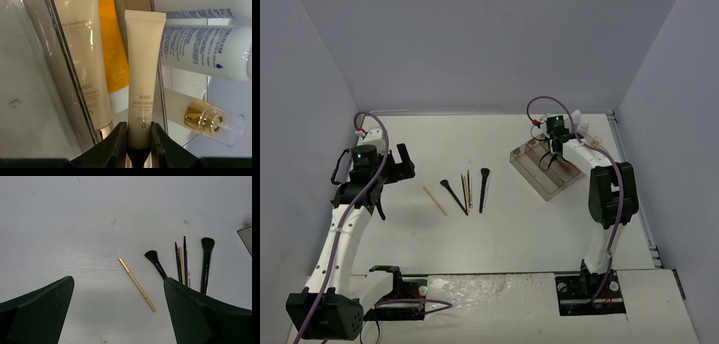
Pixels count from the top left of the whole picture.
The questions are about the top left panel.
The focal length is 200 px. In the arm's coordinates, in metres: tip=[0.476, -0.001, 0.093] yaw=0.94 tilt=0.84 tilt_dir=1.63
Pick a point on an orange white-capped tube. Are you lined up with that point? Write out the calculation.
Orange white-capped tube: at (112, 58)
Spot straight below the gripper: (104, 105)
Gap right in the picture ~ 0.020 m
Gap up in the picture ~ 0.041 m
Picture right, in the arm's axes = (cos(yaw), sin(yaw)) = (cos(0.94), sin(0.94)) = (0.590, 0.808)
Picture up, in the arm's axes = (-sin(yaw), cos(yaw)) = (-0.808, 0.590)
Move = gap right * picture right + gap up * picture up = 0.020 * (0.590, 0.808) + 0.041 * (-0.808, 0.590) = (-0.021, 0.040) m
Goal = tip + move = (0.476, -0.001) + (-0.021, 0.040) = (0.455, 0.039) m
Distance to move = sqrt((-0.021)**2 + 0.040**2) = 0.045 m
Lined up (within 0.02 m)? 0.045 >= 0.02, so no
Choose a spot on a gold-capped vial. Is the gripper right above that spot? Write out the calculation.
Gold-capped vial: at (206, 119)
Spot straight below the gripper: (104, 105)
Gap right in the picture ~ 0.083 m
Gap up in the picture ~ -0.020 m
Picture right, in the arm's axes = (cos(yaw), sin(yaw)) = (cos(0.94), sin(0.94)) = (0.590, 0.808)
Picture up, in the arm's axes = (-sin(yaw), cos(yaw)) = (-0.808, 0.590)
Move = gap right * picture right + gap up * picture up = 0.083 * (0.590, 0.808) + (-0.020) * (-0.808, 0.590) = (0.065, 0.055) m
Goal = tip + move = (0.476, -0.001) + (0.065, 0.055) = (0.541, 0.054) m
Distance to move = sqrt(0.065**2 + 0.055**2) = 0.085 m
Lined up (within 0.02 m)? 0.085 >= 0.02, so no
